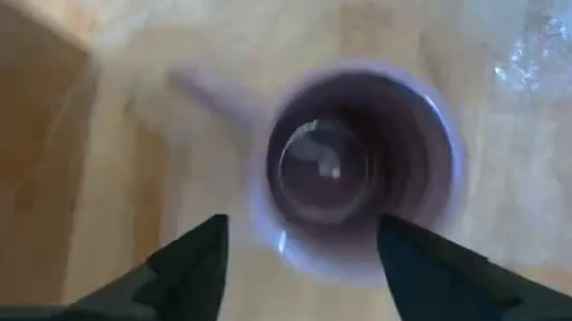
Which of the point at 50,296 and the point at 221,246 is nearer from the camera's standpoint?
the point at 221,246

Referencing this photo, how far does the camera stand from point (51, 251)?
8.88 inches

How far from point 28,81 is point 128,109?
0.071 meters

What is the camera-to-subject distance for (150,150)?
0.250m

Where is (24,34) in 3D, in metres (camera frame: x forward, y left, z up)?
(0.173, 0.129, 0.062)

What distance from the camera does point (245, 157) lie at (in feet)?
0.828

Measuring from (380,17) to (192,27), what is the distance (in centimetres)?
13.1

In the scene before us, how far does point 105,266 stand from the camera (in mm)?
246

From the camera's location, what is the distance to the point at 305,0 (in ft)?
0.842

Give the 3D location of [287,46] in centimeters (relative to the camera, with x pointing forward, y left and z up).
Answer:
(25.5, -0.1, 7.9)

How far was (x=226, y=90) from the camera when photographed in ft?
0.830

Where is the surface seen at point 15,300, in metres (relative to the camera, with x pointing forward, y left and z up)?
(0.200, 0.155, -0.080)

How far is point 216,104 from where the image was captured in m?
0.252

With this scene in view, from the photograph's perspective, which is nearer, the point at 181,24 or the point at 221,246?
the point at 221,246

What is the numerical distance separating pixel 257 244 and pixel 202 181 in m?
0.058

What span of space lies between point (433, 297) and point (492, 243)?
214 mm

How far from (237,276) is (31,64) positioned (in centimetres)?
17.6

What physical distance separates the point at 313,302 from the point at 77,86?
0.214m

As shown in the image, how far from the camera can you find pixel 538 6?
26.4 cm

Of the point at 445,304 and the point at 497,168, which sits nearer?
the point at 445,304

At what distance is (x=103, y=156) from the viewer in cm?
24.8
